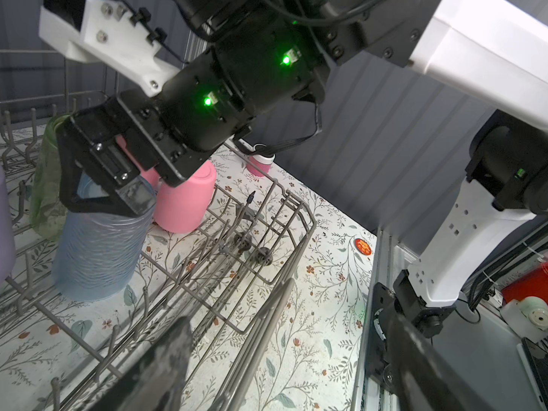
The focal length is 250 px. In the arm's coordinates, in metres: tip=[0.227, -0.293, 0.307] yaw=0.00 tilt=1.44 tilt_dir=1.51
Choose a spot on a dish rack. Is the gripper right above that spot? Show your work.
Dish rack: pixel (227, 285)
Where the gripper would land: below the picture
Gap right in the picture ≈ 0.016 m
Gap up in the picture ≈ 0.204 m
Picture right, in the arm's axes = (cos(yaw), sin(yaw)) = (cos(0.00), sin(0.00)) = (1.000, 0.000)
Picture up, in the arm's axes = (-sin(yaw), cos(yaw)) = (0.000, 1.000)
Move = gap right × picture right + gap up × picture up = 0.016 × (1.000, 0.000) + 0.204 × (0.000, 1.000) = (0.016, 0.204) m
Goal = tip + move = (0.227, -0.293) + (0.016, 0.204) = (0.243, -0.089) m
Distance to move = √(0.016² + 0.204²) = 0.205 m
Lined up (within 0.02 m)? 0.205 ≥ 0.02, so no
